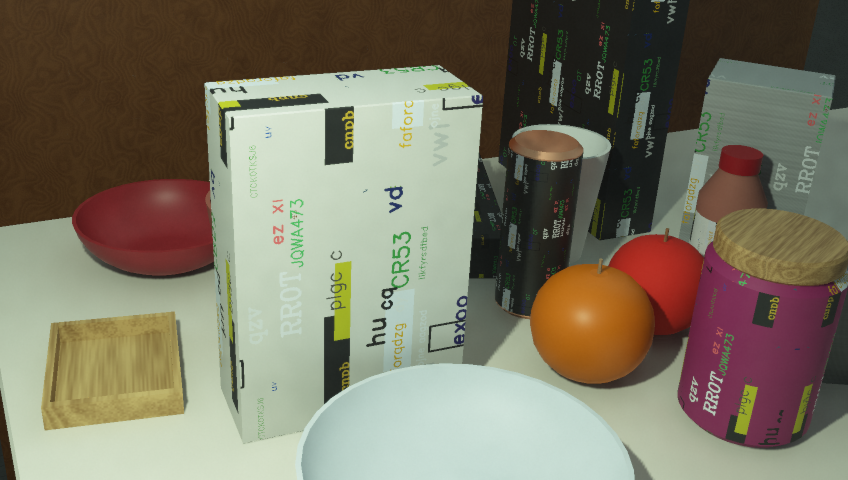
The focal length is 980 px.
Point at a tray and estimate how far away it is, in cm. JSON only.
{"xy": [112, 371], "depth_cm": 64.1}
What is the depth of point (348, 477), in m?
0.545
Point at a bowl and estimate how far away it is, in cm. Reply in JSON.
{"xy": [148, 226], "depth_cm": 82.3}
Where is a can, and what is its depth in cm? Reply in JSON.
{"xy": [536, 215], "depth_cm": 69.0}
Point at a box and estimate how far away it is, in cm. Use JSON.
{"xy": [337, 233], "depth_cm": 54.8}
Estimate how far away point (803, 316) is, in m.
0.558
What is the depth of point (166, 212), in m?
0.833
